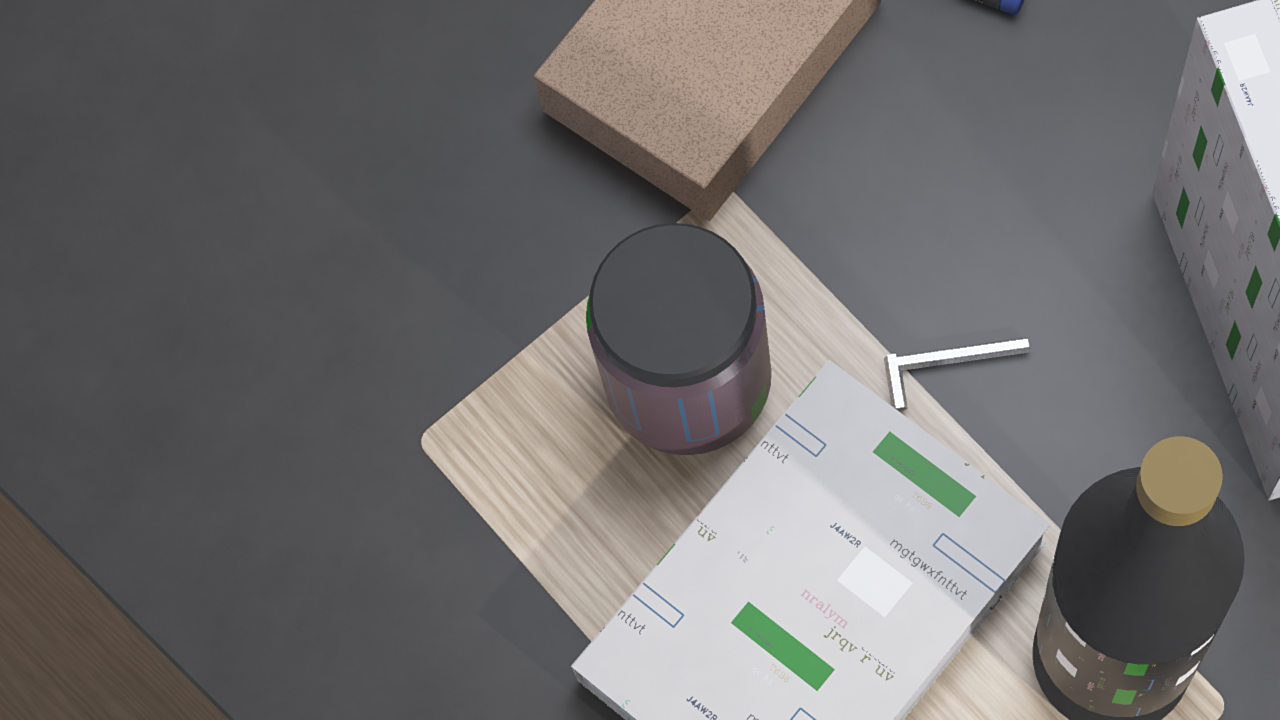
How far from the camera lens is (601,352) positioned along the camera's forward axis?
1231 millimetres

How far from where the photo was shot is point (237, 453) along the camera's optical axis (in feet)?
4.376

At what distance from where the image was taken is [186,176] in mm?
1387

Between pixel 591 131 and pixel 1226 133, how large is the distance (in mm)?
344

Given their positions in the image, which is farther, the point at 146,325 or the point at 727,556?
the point at 146,325

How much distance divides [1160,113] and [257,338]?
1.565 feet

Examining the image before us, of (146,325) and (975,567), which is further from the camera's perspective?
(146,325)

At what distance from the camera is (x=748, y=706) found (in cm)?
123.5

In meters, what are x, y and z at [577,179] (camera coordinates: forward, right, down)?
(1.368, -0.032, -0.094)

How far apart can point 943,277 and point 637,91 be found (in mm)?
181

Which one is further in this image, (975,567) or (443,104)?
(443,104)

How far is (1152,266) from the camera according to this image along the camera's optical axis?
4.350ft

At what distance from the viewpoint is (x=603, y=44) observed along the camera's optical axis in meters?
1.342

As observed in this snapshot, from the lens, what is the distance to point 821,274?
4.394 feet

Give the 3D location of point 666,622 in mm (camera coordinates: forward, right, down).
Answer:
(1251, 13, 124)

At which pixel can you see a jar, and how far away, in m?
(680, 338), 1.212 m

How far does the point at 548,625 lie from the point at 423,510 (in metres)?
0.087

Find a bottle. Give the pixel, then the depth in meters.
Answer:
(1138, 587), 1.050 meters

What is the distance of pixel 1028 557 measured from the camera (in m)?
1.275
